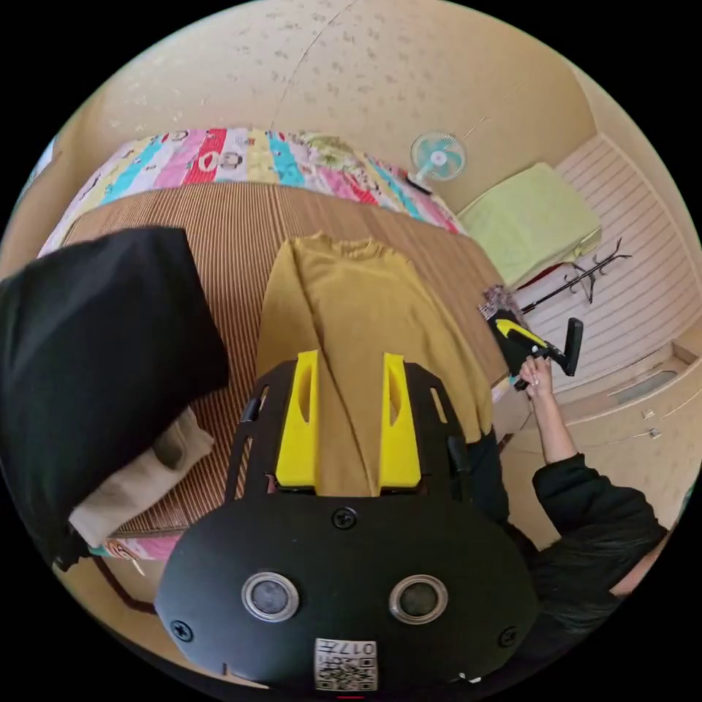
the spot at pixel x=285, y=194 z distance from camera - 524 millimetres.
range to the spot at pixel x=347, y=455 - 327 millimetres.
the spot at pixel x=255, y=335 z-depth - 339 millimetres.
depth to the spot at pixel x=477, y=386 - 555 millimetres.
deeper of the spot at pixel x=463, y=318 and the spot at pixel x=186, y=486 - The spot at pixel x=463, y=318.
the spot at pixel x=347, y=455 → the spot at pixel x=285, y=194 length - 748 millimetres.
